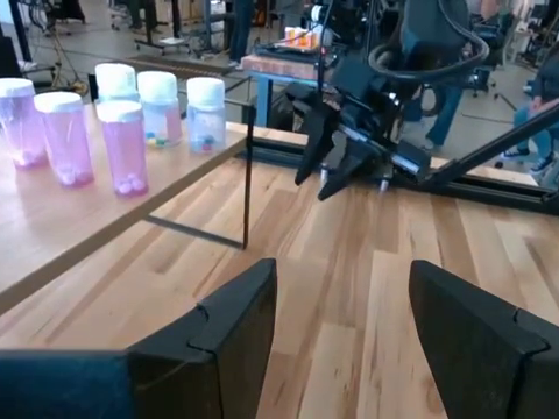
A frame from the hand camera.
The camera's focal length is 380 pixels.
Moving forward 13 centimeters along where it's aimed, does the hand stay short of the pink bottle located at (120, 112)?
yes
How should I move — left/right, up/down — so the gripper aims at the pink bottle located at (120, 112)? [centimeters]
14.7 left, 3.2 up
